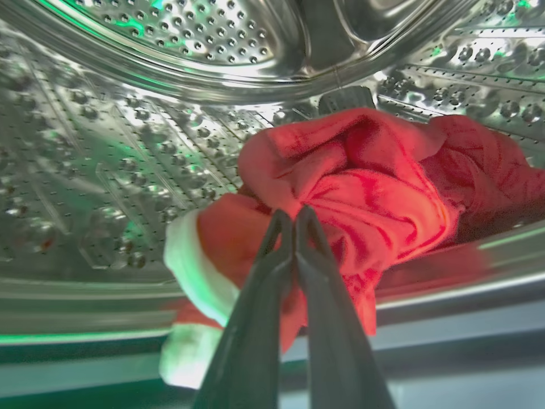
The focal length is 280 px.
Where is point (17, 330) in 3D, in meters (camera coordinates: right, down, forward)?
(-0.103, 0.051, 0.119)

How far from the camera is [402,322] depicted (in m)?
0.14

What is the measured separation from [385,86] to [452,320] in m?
0.29

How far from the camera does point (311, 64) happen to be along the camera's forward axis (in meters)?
0.36

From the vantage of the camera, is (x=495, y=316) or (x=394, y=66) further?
(x=394, y=66)

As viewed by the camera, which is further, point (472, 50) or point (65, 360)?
point (472, 50)

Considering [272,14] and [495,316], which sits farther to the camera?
[272,14]

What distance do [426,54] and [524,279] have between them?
0.29 m

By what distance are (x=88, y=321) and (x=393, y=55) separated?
0.39m

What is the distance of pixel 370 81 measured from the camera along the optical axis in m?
0.34

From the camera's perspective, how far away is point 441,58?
29.1 centimetres

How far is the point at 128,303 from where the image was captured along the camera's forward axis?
0.15 m

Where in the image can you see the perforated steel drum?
(81,170)

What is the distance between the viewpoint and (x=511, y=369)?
11.0 cm

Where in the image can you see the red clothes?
[371,187]

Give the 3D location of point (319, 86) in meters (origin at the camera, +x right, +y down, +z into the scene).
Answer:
(0.063, -0.161, 0.370)

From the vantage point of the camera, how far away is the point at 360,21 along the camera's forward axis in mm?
310

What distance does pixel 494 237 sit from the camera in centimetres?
14.0

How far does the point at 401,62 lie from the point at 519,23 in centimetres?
12.2
